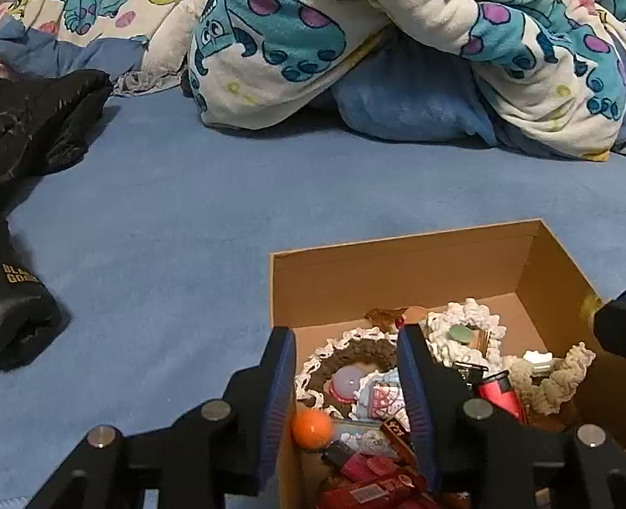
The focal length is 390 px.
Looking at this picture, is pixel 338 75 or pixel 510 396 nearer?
pixel 510 396

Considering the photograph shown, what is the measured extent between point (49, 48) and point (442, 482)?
1147 mm

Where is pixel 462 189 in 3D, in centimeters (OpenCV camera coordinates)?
(17.5, -7.6, 42.6)

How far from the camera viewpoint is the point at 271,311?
0.695 ft

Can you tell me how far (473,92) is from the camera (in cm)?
45.5

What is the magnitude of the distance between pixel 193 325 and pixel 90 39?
0.921 m

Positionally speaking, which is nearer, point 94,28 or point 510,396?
point 510,396

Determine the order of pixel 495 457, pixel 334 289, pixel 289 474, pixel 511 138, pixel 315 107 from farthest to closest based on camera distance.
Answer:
1. pixel 315 107
2. pixel 511 138
3. pixel 334 289
4. pixel 289 474
5. pixel 495 457

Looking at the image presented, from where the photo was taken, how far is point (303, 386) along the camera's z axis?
24.7cm

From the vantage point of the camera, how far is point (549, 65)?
36.9 centimetres

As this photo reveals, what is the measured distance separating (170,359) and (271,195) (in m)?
0.231

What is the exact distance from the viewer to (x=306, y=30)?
1.317 ft

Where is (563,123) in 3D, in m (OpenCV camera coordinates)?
(0.338, -0.176, 0.424)

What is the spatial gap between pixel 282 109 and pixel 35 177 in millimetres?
458

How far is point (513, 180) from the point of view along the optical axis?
0.431m

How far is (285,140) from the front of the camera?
0.554 meters

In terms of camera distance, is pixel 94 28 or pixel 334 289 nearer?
pixel 334 289

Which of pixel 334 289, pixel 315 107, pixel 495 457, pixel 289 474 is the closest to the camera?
pixel 495 457

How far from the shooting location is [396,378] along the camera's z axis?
221mm

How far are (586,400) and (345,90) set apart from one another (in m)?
0.463

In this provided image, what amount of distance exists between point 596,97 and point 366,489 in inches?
21.68

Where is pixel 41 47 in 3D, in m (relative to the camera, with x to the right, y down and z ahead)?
(-0.727, -0.518, 0.715)

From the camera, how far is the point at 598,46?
1.271 feet
